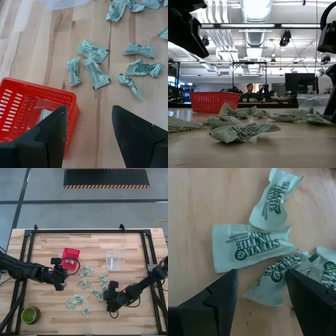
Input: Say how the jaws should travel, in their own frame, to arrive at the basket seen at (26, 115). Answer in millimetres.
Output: Approximately 107 mm left, 98 mm down and 157 mm forward.
